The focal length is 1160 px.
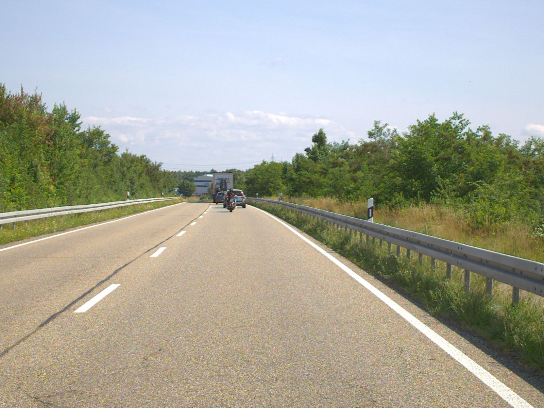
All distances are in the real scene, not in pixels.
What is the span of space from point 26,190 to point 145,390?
43.6 metres

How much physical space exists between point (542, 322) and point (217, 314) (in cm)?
396

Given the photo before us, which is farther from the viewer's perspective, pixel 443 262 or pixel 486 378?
pixel 443 262

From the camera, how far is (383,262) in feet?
69.0

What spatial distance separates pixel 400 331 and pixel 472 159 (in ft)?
121

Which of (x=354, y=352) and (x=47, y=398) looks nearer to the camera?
(x=47, y=398)

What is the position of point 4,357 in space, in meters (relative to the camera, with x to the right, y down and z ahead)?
(-2.37, 1.35, 10.35)

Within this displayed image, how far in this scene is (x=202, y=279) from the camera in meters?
18.9

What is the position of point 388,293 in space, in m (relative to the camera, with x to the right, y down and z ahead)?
(1.65, 1.25, 16.43)

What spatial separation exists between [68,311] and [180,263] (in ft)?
28.6

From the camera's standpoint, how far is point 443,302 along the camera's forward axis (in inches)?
558

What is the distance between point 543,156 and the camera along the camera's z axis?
47696 millimetres

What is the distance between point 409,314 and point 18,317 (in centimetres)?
457

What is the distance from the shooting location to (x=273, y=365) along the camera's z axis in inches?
389

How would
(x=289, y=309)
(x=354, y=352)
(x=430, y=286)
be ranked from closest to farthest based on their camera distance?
(x=354, y=352)
(x=289, y=309)
(x=430, y=286)

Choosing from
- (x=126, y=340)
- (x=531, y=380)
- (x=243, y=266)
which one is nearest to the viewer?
(x=531, y=380)

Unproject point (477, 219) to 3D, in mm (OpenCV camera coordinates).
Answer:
(6315, 465, 35818)

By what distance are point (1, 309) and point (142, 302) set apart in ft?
5.99

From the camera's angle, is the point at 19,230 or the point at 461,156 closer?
the point at 19,230

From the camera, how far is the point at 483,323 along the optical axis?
39.9 ft

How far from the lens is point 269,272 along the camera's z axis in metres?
20.5

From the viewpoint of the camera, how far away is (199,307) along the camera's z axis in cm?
1460

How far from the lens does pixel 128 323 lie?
12.9 meters
